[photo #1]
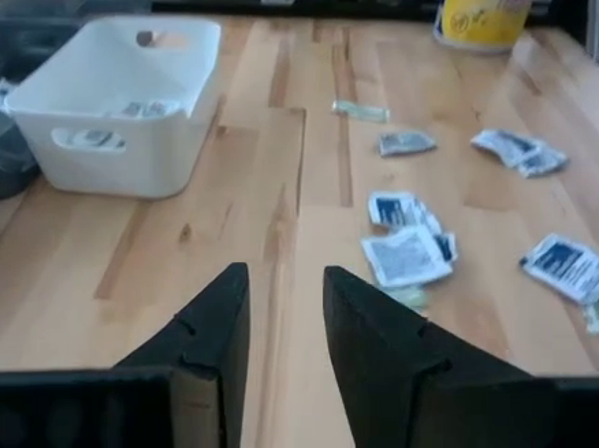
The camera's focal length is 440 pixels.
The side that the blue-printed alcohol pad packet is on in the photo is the right.
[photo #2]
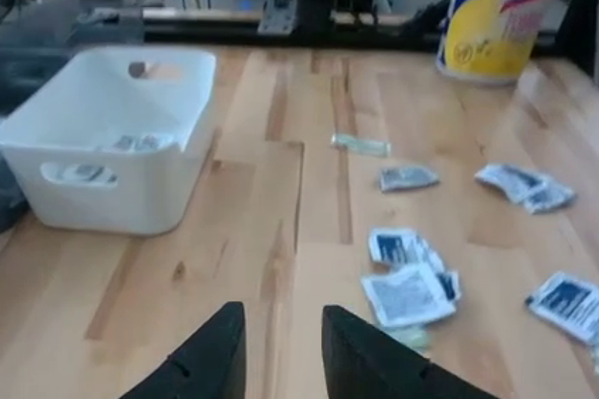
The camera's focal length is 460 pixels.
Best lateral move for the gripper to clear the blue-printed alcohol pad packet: left.
